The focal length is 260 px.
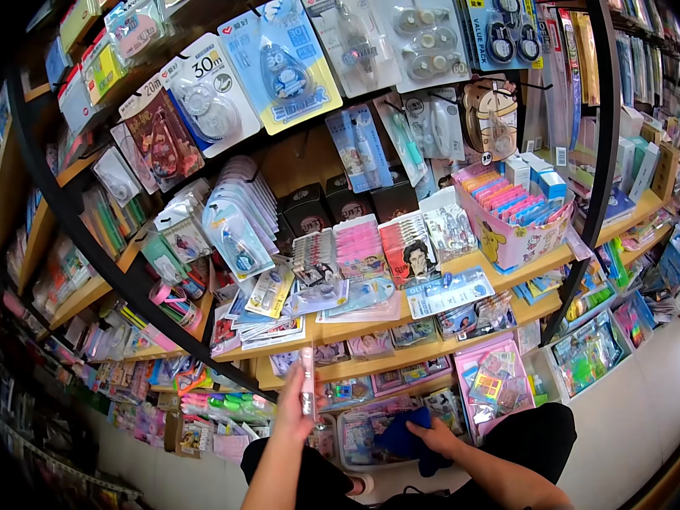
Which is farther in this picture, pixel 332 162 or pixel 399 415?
pixel 332 162

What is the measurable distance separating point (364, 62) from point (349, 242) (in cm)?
33.7

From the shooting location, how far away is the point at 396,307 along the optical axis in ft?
1.524

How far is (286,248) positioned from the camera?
0.597 m

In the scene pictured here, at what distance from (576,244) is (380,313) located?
0.441m

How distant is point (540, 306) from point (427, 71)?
613 mm

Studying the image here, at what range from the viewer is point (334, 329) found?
0.483 m

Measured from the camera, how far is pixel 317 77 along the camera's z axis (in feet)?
0.887

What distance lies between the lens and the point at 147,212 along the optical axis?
505 millimetres

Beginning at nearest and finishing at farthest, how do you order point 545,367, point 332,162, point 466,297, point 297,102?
1. point 297,102
2. point 466,297
3. point 332,162
4. point 545,367

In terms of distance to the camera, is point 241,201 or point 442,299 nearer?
point 241,201

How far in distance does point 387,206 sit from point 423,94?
22.3 cm

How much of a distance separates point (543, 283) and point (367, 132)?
57.6 cm

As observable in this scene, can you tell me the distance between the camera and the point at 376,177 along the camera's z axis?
42.7 cm

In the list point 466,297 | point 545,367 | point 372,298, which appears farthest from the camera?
point 545,367

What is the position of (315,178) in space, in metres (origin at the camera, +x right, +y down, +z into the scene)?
(-0.056, -0.175, 0.579)

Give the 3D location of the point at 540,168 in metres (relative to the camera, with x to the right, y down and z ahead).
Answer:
(0.381, -0.168, 0.372)

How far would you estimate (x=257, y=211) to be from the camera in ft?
1.427

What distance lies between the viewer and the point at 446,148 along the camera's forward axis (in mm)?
432

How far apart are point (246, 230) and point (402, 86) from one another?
1.083ft

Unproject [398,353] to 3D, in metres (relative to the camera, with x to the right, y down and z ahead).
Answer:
(0.144, 0.247, 0.609)

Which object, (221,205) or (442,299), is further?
(442,299)

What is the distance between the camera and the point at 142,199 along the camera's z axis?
0.485 meters
